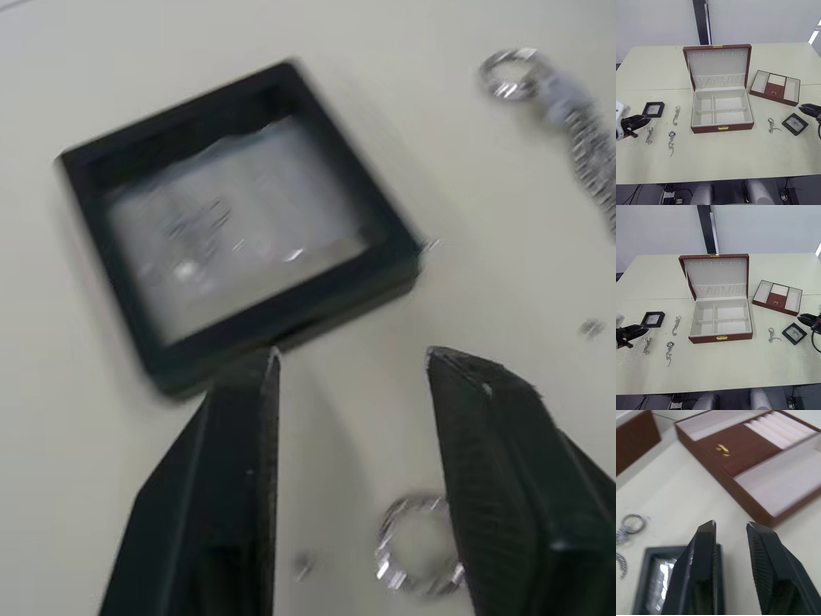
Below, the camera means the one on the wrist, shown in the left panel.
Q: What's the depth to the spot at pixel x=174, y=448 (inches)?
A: Depth: 2.8 inches.
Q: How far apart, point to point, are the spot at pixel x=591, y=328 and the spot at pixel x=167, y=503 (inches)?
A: 4.2 inches
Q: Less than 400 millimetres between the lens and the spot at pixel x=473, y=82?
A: Yep
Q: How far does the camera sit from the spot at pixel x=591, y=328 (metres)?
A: It's roughly 0.134 metres from the lens.
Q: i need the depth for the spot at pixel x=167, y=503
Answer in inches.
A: Approximately 2.5 inches.
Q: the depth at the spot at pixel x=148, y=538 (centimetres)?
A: Around 6.2 centimetres.
